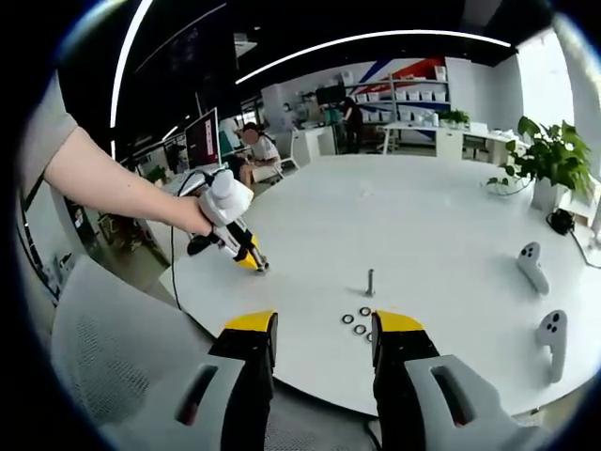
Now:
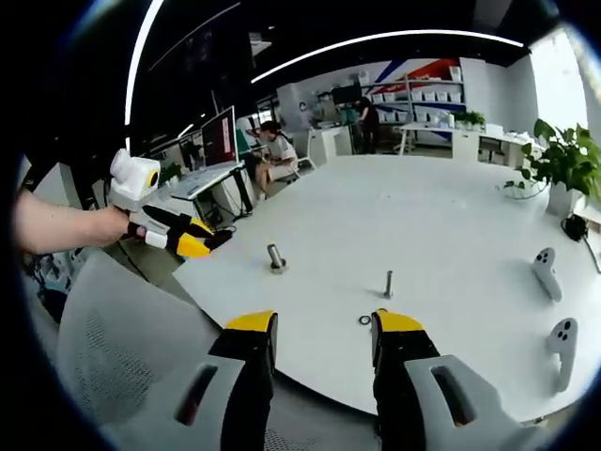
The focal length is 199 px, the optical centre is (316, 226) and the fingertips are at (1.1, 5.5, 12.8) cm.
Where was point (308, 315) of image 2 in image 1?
[293, 316]
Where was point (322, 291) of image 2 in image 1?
[305, 292]
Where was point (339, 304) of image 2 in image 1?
[322, 304]
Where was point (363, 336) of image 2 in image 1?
[348, 335]
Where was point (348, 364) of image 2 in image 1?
[336, 363]
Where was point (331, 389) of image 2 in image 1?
[324, 390]
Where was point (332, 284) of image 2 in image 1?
[315, 284]
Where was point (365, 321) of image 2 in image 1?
[348, 320]
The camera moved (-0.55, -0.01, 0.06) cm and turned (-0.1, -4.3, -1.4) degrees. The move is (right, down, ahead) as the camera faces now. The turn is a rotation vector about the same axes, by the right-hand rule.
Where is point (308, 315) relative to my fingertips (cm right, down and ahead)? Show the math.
In image 1: (293, 316)
Lens distortion: small
With the camera's turn undone = (293, 316) rotated by (0.1, 4.3, 1.4) degrees = (306, 315)
Disparity in x = 306 - 308 = -2 px, too small to triangulate
Depth by eye ≈ 31.0 cm
Right of the camera ≈ -1.3 cm
Down from the camera ≈ 14.9 cm
From the fingertips = (right, down, depth) - fingertips = (-1.3, 14.9, 31.0) - (1.1, 5.5, 12.8) = (-2.4, 9.4, 18.2) cm
Would the fingertips close on that exact spot? no
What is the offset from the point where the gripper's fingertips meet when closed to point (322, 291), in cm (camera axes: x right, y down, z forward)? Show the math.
In image 1: (305, 292)
Lens distortion: small
With the camera's turn undone = (305, 292) rotated by (0.1, 4.3, 1.4) degrees = (318, 291)
Disparity in x = 318 - 322 = -4 px, too small to triangulate
Depth by eye ≈ 34.8 cm
Right of the camera ≈ 1.1 cm
Down from the camera ≈ 11.9 cm
From the fingertips = (right, down, depth) - fingertips = (1.1, 11.9, 34.8) - (1.1, 5.5, 12.8) = (0.0, 6.4, 22.0) cm
Would the fingertips close on that exact spot? no
